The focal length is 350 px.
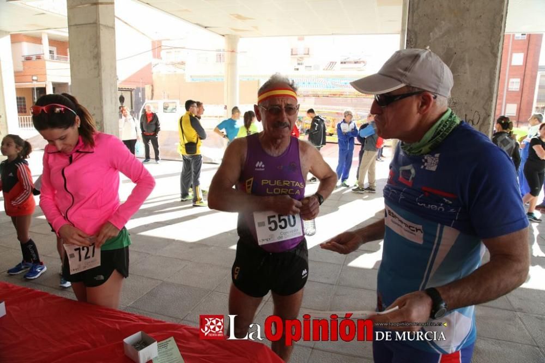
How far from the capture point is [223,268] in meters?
4.44

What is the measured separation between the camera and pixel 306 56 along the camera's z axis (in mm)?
50781

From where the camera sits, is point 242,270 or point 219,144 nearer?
point 242,270

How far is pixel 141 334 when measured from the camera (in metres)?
1.59

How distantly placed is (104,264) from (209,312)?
1.53m

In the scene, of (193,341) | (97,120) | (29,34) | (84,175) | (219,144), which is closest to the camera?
(193,341)

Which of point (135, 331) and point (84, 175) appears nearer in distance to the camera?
point (135, 331)

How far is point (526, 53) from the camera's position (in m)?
38.9

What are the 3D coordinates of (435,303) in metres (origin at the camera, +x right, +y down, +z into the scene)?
(0.53, 0.40, 1.14)

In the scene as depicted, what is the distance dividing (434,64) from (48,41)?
118 feet

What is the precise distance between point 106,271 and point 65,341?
499mm

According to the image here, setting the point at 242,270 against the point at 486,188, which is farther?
the point at 242,270

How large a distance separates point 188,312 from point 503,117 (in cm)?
671

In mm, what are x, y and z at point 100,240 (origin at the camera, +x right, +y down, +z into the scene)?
(-1020, 351, 2086)

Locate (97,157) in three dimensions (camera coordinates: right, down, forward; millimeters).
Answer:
(-1079, -150, 2172)

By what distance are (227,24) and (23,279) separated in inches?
418

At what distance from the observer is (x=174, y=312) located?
11.1 ft

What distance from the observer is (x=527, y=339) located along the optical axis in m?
3.06

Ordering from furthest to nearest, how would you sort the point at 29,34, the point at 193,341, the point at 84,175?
the point at 29,34 → the point at 84,175 → the point at 193,341

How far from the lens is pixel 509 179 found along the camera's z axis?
1.15 meters

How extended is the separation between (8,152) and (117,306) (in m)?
2.79

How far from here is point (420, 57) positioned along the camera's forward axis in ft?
4.44

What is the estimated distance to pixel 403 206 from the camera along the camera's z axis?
1.48m
